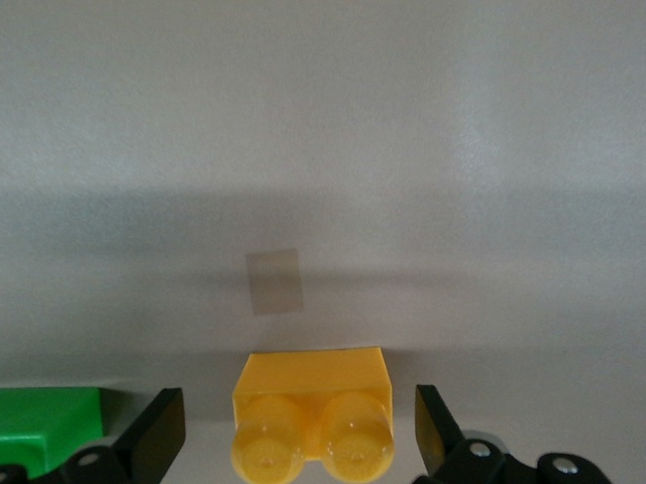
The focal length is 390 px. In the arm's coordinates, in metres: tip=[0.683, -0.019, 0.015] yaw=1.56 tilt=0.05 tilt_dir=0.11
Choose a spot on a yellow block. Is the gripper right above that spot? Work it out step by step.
Yellow block: at (310, 405)
Going straight down, the gripper lands at: (301, 394)
Error right in the image ≈ 0.004 m
Error up in the image ≈ -0.001 m
Image right, in the arm's axes = (cos(yaw), sin(yaw)) = (cos(1.56), sin(1.56)) = (0.011, 1.000)
Image up, in the arm's axes = (-sin(yaw), cos(yaw)) = (-1.000, 0.011)
Move = error right × image right + error up × image up = 0.004 × (0.011, 1.000) + (-0.001) × (-1.000, 0.011) = (0.001, 0.004) m
New position = tip + move = (0.683, -0.019) + (0.001, 0.004) = (0.684, -0.015) m
Distance to move = √(0.001² + 0.004²) = 0.004 m
Lined up (within 0.02 m)? 0.004 < 0.02, so yes
